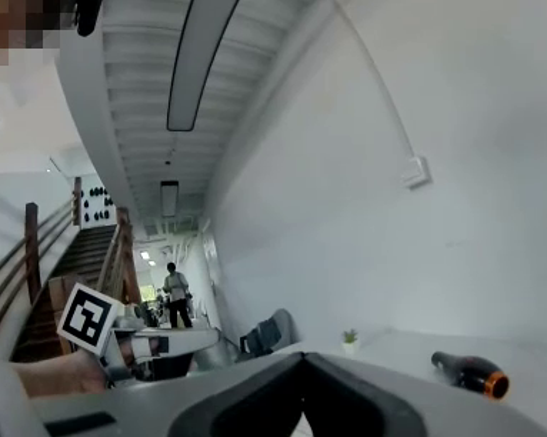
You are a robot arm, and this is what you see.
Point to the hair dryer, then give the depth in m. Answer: [467, 373], 0.25 meters
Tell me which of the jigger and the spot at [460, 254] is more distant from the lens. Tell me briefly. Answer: I can't spot any jigger.
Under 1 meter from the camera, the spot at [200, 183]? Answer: no
